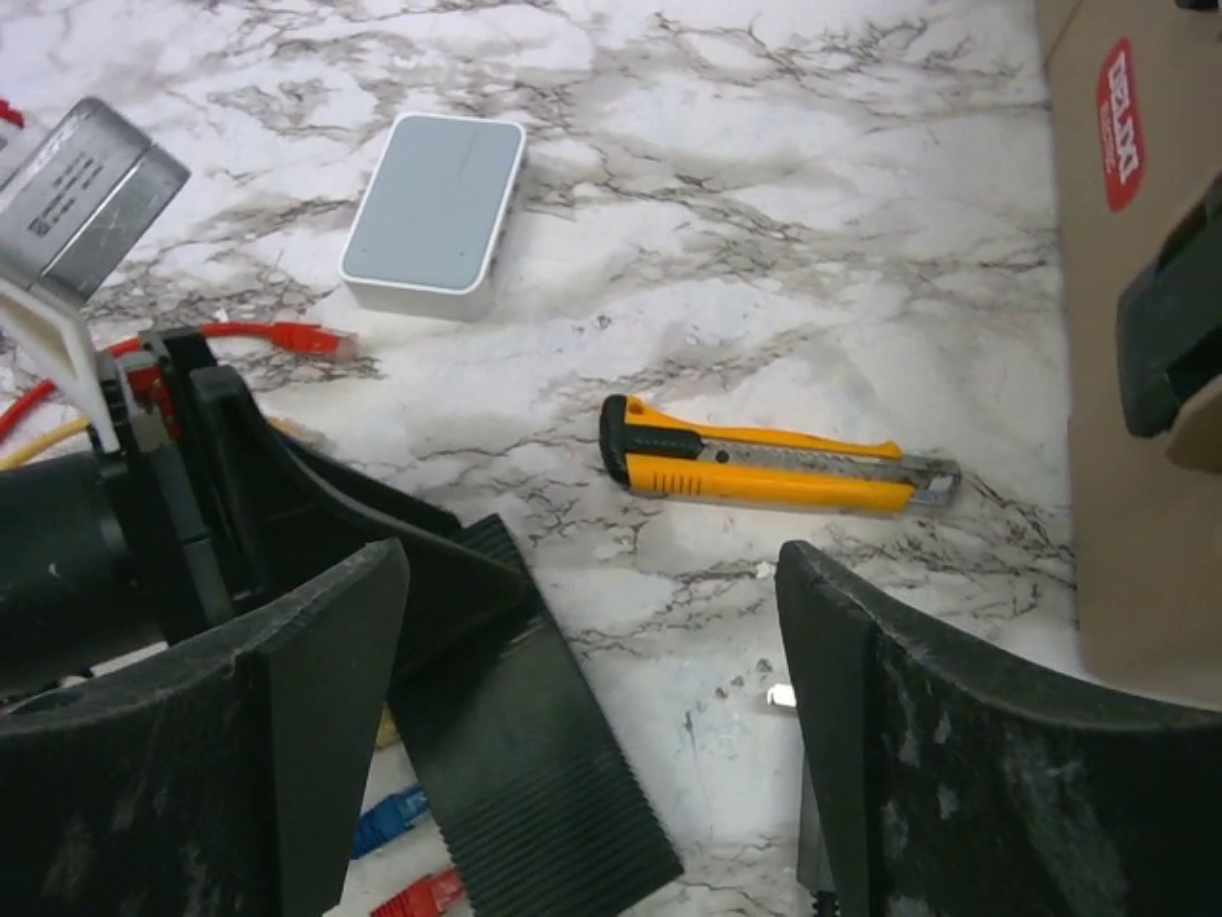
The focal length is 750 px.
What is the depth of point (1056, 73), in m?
0.36
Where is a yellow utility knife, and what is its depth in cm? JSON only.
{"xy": [655, 453], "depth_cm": 30.1}
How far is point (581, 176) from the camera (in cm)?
37.9
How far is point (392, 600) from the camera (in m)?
0.14
